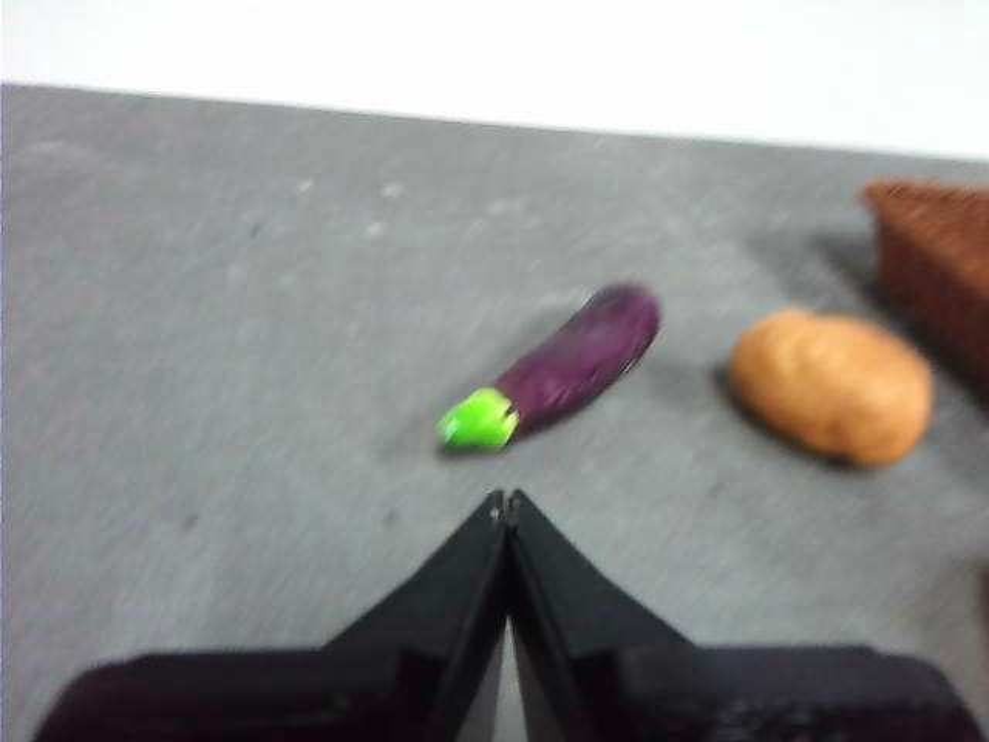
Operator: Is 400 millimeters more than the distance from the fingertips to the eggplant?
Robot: Yes
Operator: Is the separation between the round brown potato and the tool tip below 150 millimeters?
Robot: No
